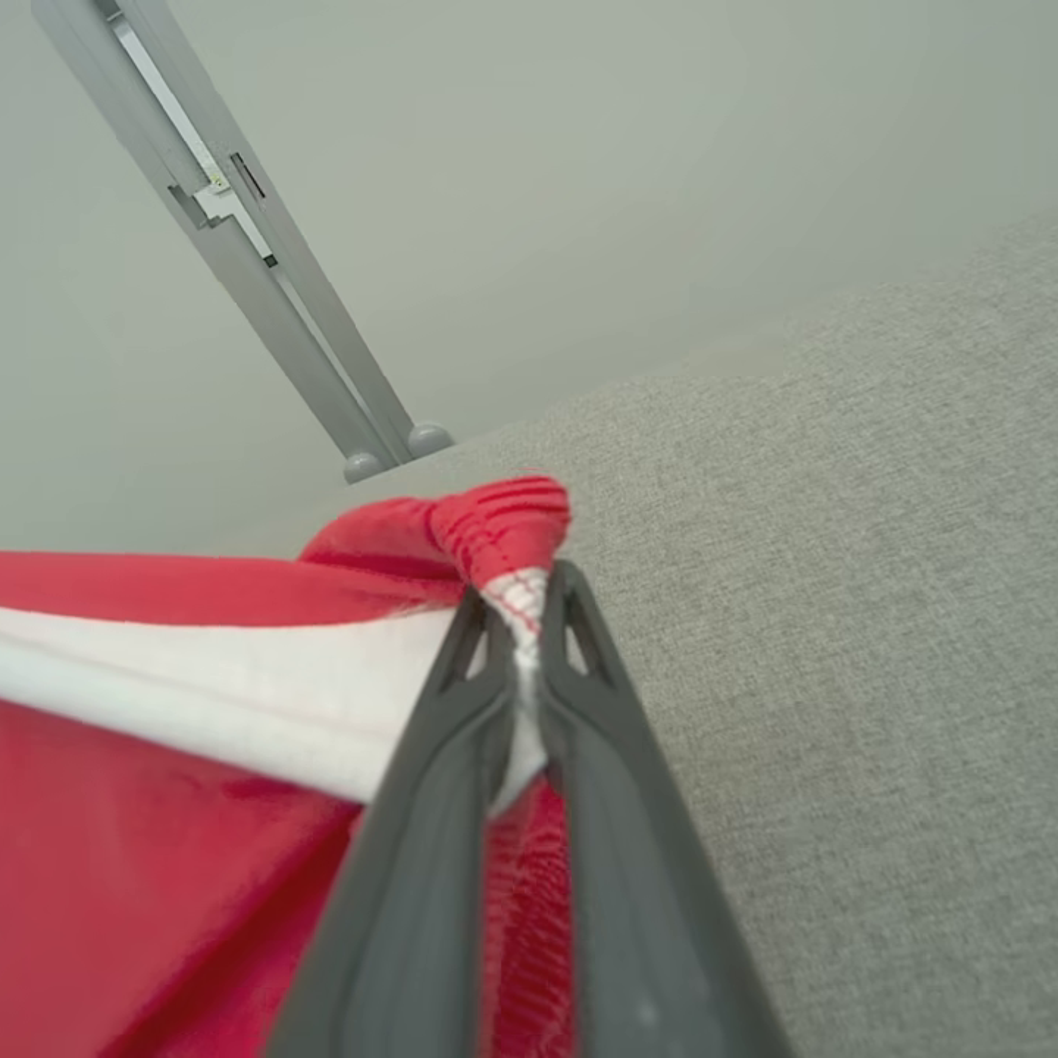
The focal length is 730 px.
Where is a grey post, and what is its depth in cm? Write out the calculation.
Position in the image: (266, 279)
Opposite edges: (197, 251), (280, 195)
Size in the image = √((280 - 197)² + (251 - 195)²) = 100 px
Actual size ≈ 8.1 cm
Distance = focal length × actual size / size in the image = 730 × 8.1 / 100 = 59.1 cm
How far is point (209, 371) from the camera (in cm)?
63.0
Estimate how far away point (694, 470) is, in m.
0.25
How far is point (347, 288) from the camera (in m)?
0.59
